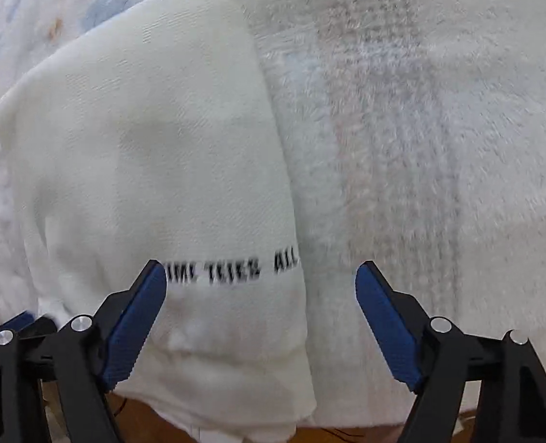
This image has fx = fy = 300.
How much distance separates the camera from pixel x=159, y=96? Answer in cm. About 16.1 centimeters.
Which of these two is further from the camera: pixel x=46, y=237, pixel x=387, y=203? Pixel x=46, y=237.
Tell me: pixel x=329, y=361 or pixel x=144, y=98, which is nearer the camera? Pixel x=144, y=98.
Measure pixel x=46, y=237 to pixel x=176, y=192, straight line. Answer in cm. About 15.8 centimeters.
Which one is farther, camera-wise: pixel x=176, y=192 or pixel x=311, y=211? Pixel x=311, y=211.
